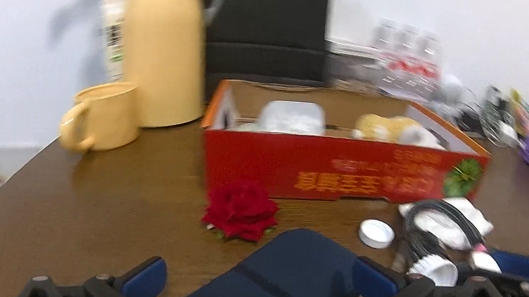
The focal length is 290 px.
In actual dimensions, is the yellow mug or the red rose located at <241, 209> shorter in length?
the red rose
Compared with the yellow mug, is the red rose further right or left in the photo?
right
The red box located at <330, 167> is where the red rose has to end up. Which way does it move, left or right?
right
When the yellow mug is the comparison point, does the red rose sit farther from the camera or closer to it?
closer
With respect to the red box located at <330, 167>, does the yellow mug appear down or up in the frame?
up
